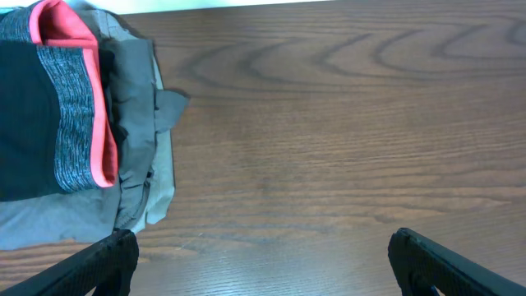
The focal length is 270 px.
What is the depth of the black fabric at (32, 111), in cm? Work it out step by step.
True span ≈ 14.9 cm
Opposite edges: (32, 44), (32, 196)
Span in pixels = 196 − 44 = 152 px
Depth = focal length × true span ÷ span in pixels = 270 × 14.9 ÷ 152 = 26.5 cm
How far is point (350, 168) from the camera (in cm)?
37.6
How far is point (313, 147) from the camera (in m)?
0.378
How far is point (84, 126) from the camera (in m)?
0.270
